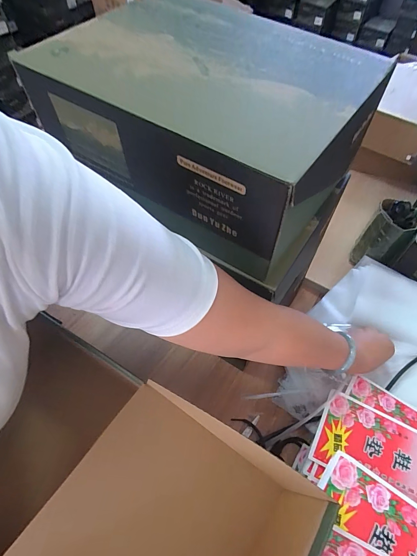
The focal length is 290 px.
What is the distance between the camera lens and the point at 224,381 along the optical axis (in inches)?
21.04

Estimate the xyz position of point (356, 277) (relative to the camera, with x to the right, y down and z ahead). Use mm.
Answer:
(300, 7, 580)

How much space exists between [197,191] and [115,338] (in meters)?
0.39

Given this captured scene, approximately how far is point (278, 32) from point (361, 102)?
0.529 feet

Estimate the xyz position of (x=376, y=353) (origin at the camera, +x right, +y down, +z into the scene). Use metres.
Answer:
(0.267, 0.124, 0.435)

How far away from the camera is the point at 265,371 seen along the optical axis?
53.5cm

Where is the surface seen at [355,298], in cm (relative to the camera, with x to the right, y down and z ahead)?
(29.0, 4.7, 55.9)

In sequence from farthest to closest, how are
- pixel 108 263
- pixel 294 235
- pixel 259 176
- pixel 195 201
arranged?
pixel 294 235
pixel 195 201
pixel 259 176
pixel 108 263

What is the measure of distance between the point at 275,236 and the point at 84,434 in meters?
0.48

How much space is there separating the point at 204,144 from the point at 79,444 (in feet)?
1.70

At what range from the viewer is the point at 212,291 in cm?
25.9

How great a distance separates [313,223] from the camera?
40.3cm

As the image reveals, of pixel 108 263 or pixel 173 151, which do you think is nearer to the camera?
pixel 108 263

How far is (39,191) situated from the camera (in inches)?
6.90

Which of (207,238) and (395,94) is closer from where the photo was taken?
(207,238)

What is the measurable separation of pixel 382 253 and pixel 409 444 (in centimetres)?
37.5

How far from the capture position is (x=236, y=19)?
411 mm

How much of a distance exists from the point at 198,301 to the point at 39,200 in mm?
128

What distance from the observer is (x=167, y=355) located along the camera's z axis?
0.56m

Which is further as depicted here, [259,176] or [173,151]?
[173,151]

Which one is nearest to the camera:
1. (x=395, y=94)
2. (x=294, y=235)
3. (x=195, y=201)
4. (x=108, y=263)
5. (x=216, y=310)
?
(x=108, y=263)

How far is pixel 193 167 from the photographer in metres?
0.29

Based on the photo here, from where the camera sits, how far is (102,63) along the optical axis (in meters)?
0.35
